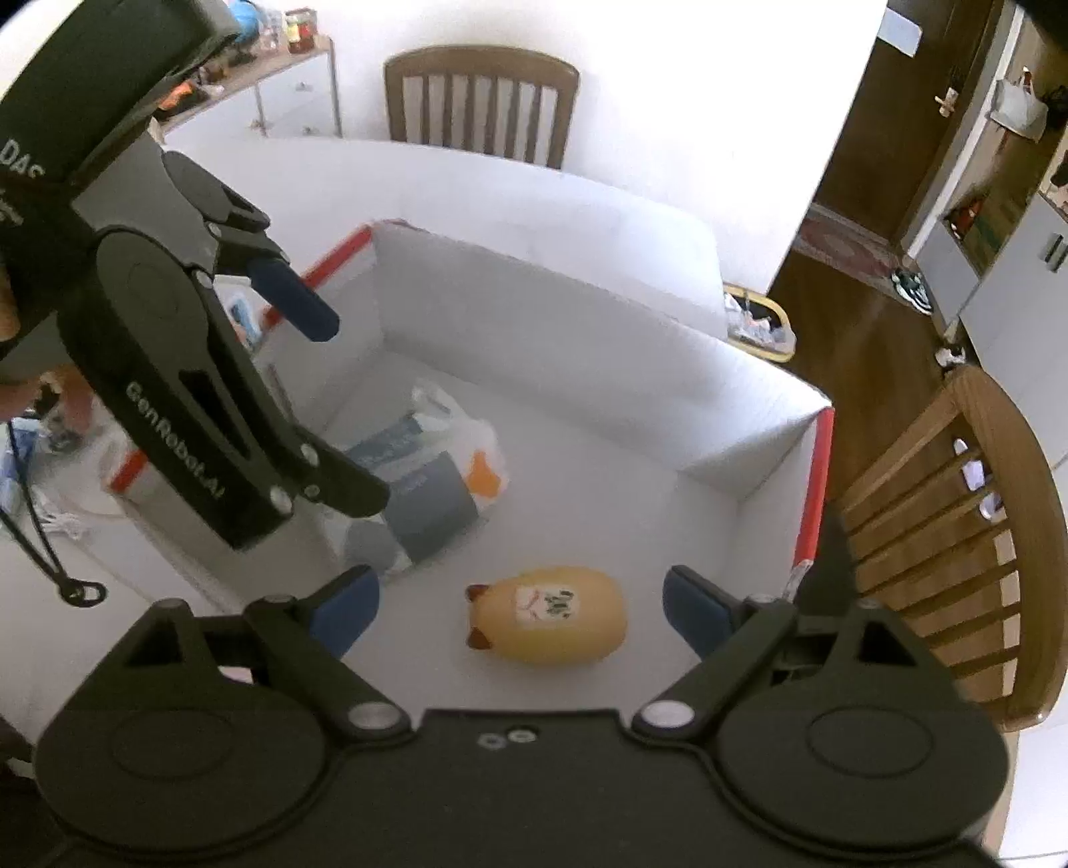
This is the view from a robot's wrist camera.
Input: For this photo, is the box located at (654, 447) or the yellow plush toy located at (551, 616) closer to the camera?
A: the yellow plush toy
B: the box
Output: A
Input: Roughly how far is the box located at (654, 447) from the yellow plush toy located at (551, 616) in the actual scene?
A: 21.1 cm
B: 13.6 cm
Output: B
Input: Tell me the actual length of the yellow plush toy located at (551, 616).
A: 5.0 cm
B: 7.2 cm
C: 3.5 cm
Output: B
